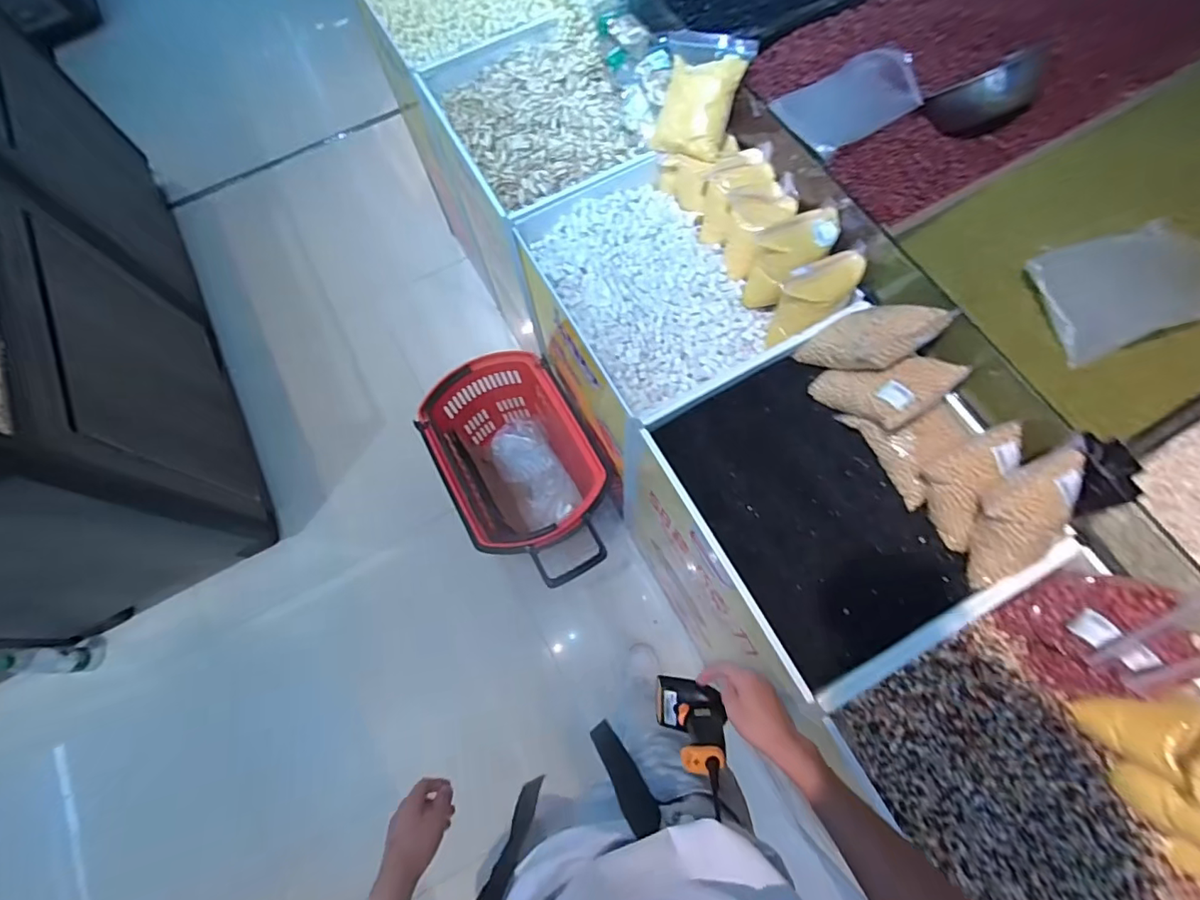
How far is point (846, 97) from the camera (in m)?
0.745
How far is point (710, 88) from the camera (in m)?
0.832
